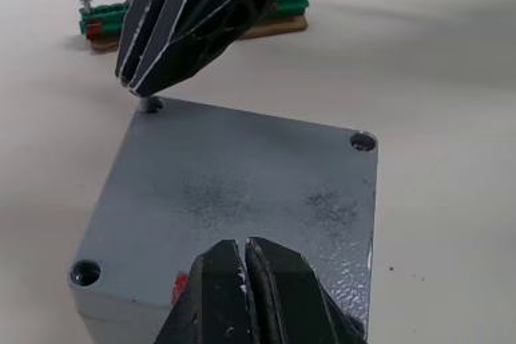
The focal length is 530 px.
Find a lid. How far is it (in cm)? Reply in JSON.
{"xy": [245, 197], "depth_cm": 13.4}
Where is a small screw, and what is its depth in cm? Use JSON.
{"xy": [153, 102], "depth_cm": 14.8}
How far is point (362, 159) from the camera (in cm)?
14.0
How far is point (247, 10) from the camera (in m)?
0.143
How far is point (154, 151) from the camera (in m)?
0.142
